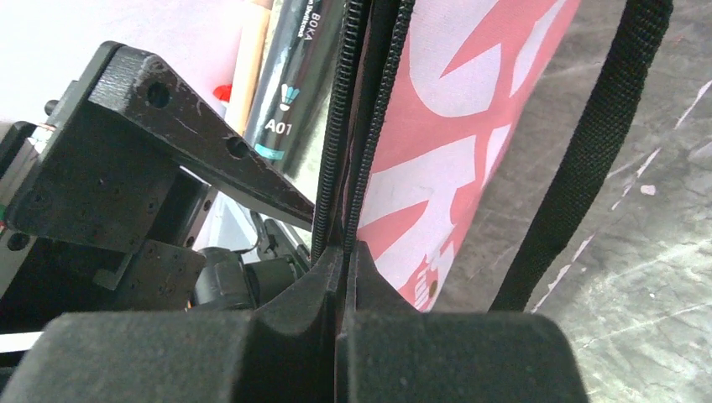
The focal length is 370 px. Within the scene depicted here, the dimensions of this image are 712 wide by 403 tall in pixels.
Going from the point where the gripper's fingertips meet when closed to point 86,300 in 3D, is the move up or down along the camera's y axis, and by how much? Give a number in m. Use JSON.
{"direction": "down", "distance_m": 0.019}

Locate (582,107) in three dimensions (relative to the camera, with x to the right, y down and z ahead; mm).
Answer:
(140, -58, 230)

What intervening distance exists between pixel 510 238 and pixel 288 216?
0.603 ft

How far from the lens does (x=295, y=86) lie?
40.7 cm

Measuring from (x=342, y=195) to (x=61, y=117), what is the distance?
8.6 cm

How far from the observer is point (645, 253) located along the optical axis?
0.685 ft

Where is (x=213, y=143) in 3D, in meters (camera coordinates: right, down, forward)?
(-0.053, -0.020, 0.130)

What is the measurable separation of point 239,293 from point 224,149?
0.989ft

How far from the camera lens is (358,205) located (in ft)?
0.39

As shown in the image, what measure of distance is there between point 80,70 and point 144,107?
19.62 inches

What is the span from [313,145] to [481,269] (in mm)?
262

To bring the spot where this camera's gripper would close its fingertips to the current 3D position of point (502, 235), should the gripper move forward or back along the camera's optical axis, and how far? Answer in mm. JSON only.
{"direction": "forward", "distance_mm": 125}

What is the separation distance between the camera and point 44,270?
0.12m

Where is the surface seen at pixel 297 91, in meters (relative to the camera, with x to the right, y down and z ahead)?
(-0.073, -0.123, 0.411)

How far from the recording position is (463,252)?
0.30 metres

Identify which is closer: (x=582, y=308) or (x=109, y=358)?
(x=109, y=358)

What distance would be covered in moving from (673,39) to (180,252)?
27.7cm

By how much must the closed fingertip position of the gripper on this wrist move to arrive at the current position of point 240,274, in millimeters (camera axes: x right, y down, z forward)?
(-134, 66, 266)

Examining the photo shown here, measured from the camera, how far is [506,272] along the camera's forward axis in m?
0.27

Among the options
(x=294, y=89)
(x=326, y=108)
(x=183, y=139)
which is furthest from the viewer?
(x=326, y=108)

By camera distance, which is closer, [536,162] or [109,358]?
[109,358]

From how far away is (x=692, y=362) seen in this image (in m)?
0.20

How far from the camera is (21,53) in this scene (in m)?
0.43

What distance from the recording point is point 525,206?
261mm

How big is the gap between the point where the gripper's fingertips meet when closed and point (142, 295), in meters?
0.09

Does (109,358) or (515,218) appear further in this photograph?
(515,218)

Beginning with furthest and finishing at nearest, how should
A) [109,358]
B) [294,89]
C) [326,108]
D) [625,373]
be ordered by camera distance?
[326,108], [294,89], [625,373], [109,358]
